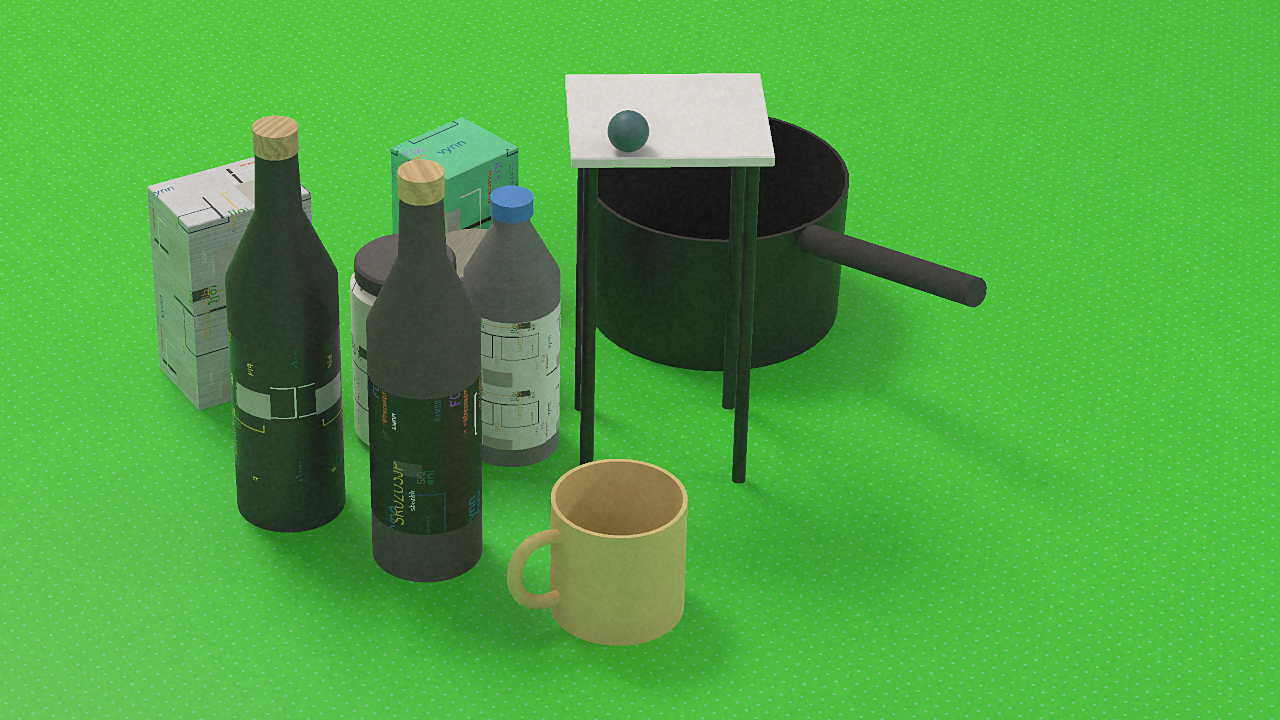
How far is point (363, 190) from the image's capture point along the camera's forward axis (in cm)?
273.4

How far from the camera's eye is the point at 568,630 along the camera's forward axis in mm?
2248

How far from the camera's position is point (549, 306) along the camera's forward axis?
235.1 cm

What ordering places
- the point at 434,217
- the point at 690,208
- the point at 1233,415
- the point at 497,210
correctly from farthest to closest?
the point at 690,208
the point at 1233,415
the point at 497,210
the point at 434,217

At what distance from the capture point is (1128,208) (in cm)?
273.5

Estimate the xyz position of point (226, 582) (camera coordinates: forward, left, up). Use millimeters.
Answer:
(2287, 281, -151)

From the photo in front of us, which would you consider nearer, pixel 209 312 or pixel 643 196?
pixel 209 312

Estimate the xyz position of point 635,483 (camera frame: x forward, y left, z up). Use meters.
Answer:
(2.271, 0.003, -0.083)

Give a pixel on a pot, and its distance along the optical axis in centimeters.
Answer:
(688,277), 247.5 centimeters

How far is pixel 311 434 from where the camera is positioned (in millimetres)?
2298

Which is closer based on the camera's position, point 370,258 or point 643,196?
point 370,258

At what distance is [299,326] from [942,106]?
816 millimetres

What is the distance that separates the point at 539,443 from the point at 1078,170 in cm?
61.7

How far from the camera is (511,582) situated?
7.267ft

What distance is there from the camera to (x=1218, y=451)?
2444 millimetres

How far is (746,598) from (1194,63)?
890 mm

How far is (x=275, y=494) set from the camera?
2320 millimetres

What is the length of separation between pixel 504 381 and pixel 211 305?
0.225m
